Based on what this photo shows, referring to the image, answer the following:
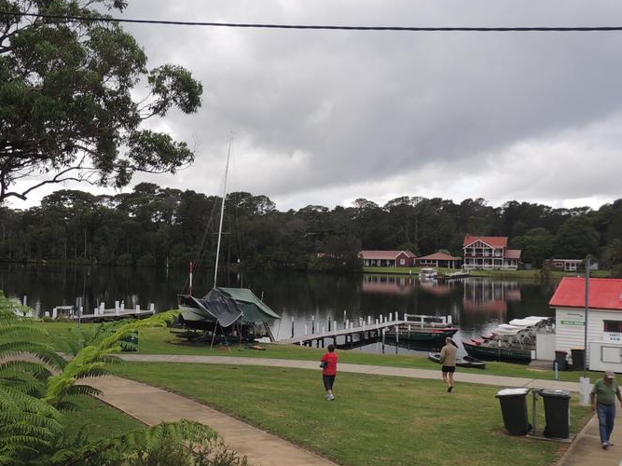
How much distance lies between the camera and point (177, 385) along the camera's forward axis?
1476 centimetres

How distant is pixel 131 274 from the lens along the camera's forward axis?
245 feet

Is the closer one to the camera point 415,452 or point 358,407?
point 415,452

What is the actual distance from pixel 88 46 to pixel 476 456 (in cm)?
1206

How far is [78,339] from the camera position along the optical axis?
6734 millimetres

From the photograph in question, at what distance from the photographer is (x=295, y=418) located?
1208 cm

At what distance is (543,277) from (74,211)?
4758 cm

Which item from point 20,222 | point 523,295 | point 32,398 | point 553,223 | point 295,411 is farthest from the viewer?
point 523,295

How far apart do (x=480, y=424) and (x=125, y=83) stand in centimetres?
1086

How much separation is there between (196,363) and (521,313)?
147 feet

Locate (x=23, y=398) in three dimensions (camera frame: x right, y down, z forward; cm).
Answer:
(-205, 119, 508)

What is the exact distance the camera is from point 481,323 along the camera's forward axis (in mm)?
52309

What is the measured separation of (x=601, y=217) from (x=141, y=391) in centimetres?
875

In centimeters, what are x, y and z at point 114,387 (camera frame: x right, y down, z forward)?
(-390, 307, 1427)

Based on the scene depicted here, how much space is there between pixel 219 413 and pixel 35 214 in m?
57.0

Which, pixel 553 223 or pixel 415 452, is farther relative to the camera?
pixel 553 223

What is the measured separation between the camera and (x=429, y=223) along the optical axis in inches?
2913

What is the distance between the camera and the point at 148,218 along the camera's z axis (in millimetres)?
66865

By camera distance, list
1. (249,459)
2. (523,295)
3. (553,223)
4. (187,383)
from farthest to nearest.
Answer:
(523,295) → (553,223) → (187,383) → (249,459)

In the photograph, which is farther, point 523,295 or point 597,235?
point 523,295

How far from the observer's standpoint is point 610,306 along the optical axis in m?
22.8

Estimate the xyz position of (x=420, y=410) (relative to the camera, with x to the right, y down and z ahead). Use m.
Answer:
(1.92, 3.20, 13.66)

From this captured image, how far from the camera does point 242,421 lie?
1173cm
